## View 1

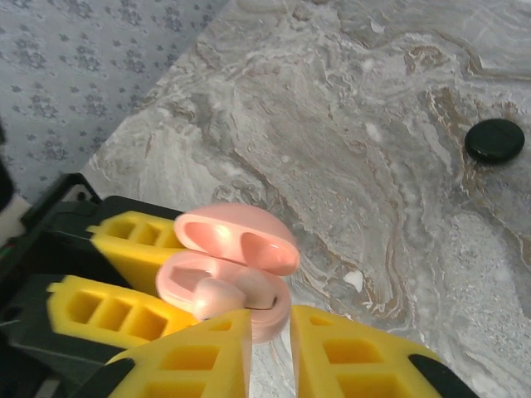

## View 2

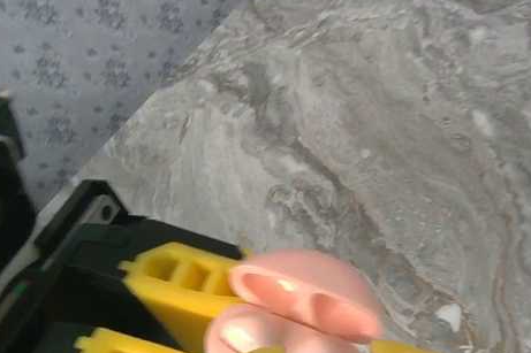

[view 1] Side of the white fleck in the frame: right.
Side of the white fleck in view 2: right.
